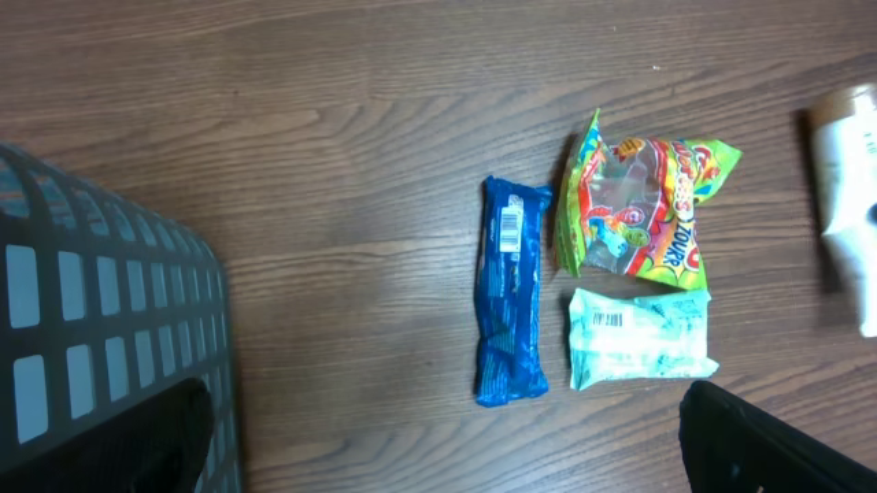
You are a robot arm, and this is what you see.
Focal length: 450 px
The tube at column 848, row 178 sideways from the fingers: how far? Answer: 34.1 cm to the right, roughly.
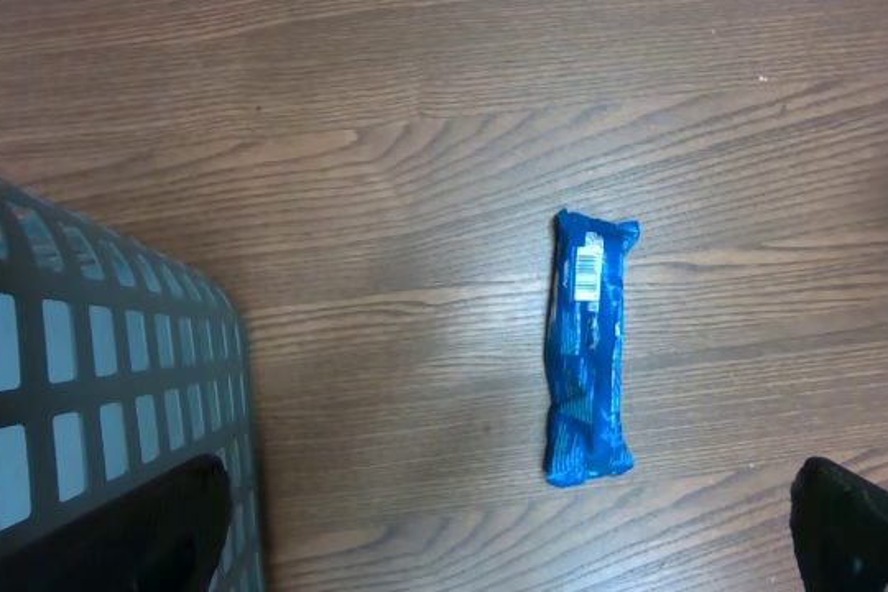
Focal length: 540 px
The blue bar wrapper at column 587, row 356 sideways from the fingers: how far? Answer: 5.7 cm to the right, roughly.
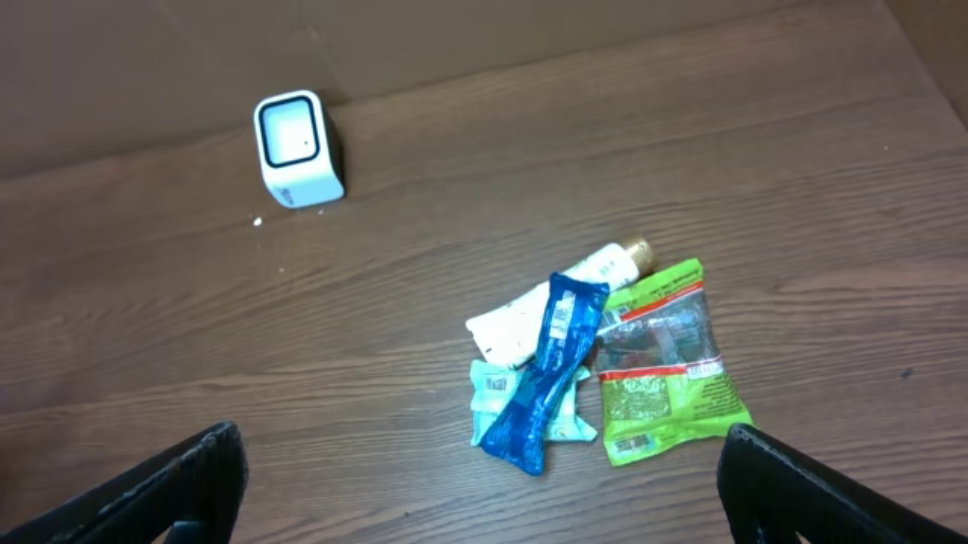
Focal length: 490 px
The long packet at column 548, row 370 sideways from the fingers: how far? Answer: 6.3 cm to the right, roughly.
